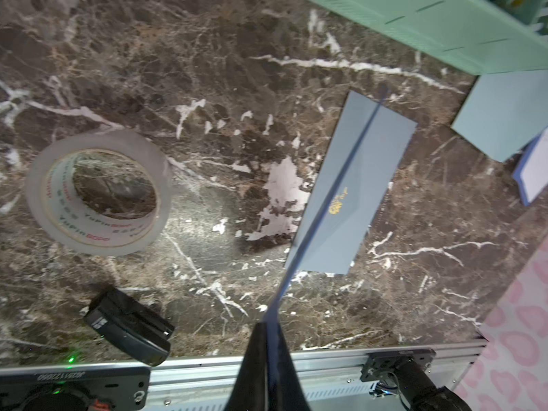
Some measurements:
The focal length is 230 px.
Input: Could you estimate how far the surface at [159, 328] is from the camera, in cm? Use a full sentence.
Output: The distance from the camera to the surface at [159, 328] is 28.5 centimeters.
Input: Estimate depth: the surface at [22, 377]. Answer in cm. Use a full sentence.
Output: The z-distance from the camera to the surface at [22, 377] is 26.2 centimeters.
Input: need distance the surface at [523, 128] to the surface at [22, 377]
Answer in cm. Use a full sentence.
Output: Taking depth into account, the surface at [523, 128] and the surface at [22, 377] are 72.5 centimeters apart.
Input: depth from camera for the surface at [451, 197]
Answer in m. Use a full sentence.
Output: Along the camera's viewing axis, the surface at [451, 197] is 0.368 meters out.
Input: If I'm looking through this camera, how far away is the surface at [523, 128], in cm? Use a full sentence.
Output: The z-distance from the camera to the surface at [523, 128] is 34.2 centimeters.
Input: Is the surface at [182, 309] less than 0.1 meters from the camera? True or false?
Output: False
